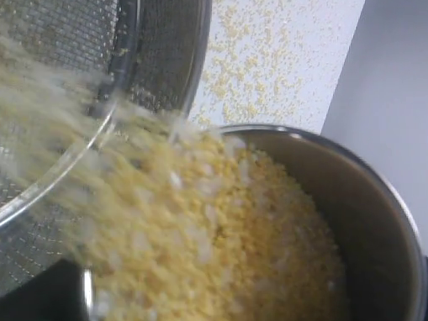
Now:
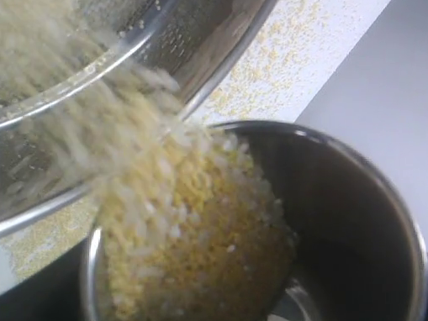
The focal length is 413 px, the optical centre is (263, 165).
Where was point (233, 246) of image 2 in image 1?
moved
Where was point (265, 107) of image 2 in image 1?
hidden
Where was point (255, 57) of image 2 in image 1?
[242, 95]
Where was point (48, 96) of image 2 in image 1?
[43, 183]
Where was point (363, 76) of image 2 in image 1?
[378, 80]
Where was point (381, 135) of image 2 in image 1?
[419, 128]
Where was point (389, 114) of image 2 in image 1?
[419, 105]
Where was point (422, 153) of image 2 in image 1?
out of view
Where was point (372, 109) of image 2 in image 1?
[400, 107]
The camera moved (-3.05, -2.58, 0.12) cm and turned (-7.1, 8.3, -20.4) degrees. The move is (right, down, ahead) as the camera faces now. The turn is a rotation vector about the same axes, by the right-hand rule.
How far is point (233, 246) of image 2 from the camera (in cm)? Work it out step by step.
Match in image 1: it moved, so can't triangulate
Depth ≈ 8.8 cm
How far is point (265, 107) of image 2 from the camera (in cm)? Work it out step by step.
Match in image 1: hidden, so can't triangulate
Depth ≈ 42.0 cm
